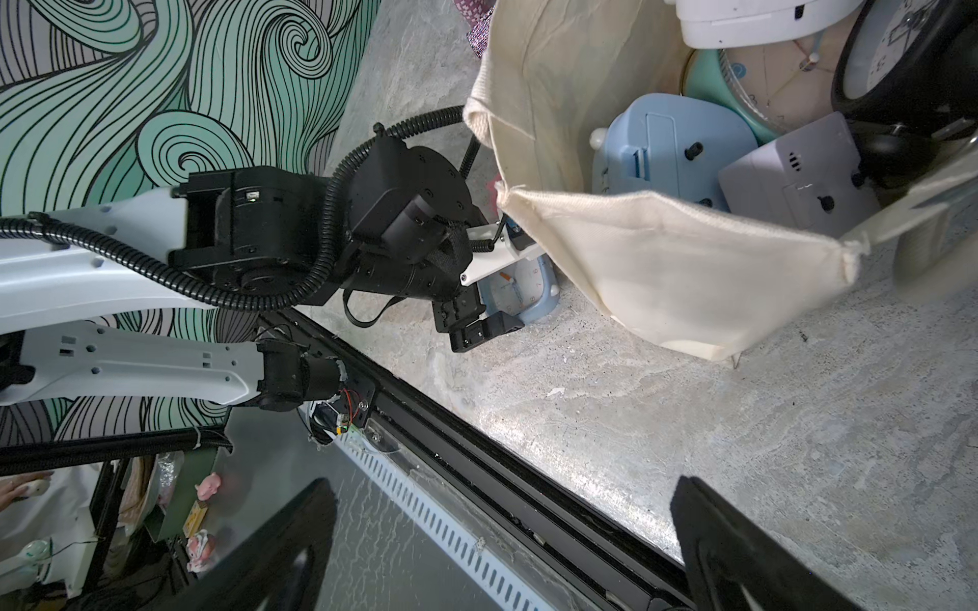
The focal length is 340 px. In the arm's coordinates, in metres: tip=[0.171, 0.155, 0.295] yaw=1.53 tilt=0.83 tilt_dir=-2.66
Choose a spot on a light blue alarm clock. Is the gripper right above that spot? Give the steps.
Light blue alarm clock: pixel (663, 149)
Where the gripper would land: (638, 421)
Gap right in the picture ~ 0.049 m
Gap up in the picture ~ 0.143 m
Picture right, in the arm's axes = (cos(yaw), sin(yaw)) = (cos(1.53), sin(1.53)) = (0.041, 0.999)
Picture up, in the arm's axes = (-sin(yaw), cos(yaw)) = (-0.999, 0.041)
Move = gap right * picture right + gap up * picture up = 0.049 * (0.041, 0.999) + 0.143 * (-0.999, 0.041) = (-0.141, 0.055) m
New position = tip + move = (0.171, 0.155) + (-0.141, 0.055) = (0.030, 0.210) m
Distance to move = sqrt((-0.141)**2 + 0.055**2) = 0.151 m
Lined up (within 0.02 m)? 0.151 >= 0.02, so no
